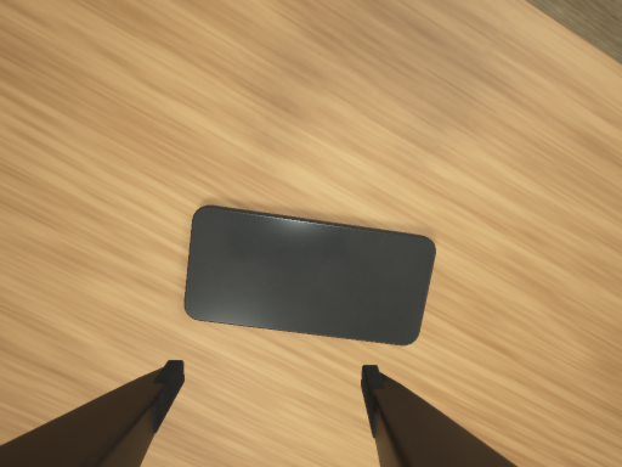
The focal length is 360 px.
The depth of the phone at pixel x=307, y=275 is 23 centimeters.
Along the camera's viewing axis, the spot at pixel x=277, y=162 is 22 centimeters out.
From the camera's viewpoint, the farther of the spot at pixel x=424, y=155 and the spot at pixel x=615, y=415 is the spot at pixel x=615, y=415.
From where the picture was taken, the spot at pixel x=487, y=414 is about 26 centimeters away.
